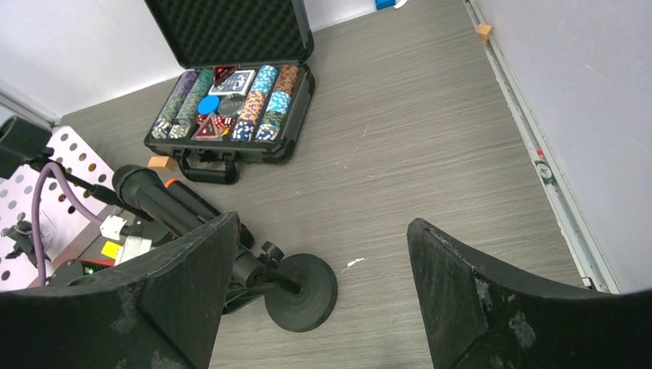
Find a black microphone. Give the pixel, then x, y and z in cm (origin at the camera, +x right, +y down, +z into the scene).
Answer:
[154, 195], at (-18.4, 1.1, 35.2)

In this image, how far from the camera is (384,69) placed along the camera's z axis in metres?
0.66

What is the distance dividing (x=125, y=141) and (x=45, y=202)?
0.688ft

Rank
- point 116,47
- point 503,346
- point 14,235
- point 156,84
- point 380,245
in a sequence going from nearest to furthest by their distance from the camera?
point 503,346 → point 380,245 → point 14,235 → point 116,47 → point 156,84

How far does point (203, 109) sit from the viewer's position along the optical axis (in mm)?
674

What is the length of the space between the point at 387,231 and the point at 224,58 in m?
0.52

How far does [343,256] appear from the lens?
0.51 metres

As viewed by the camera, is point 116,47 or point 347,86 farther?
point 116,47

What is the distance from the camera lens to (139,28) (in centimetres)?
76.2

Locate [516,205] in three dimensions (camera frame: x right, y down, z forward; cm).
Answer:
(26.7, 2.9, 46.8)

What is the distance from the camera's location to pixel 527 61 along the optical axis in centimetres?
53.5

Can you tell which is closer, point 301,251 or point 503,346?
point 503,346

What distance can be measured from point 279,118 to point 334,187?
16.0 centimetres

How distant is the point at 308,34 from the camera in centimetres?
63.6

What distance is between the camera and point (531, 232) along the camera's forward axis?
447 mm

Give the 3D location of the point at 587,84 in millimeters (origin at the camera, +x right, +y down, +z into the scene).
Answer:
(315, -122, 398)

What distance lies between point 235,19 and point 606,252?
2.348 ft

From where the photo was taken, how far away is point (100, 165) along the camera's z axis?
2.325ft
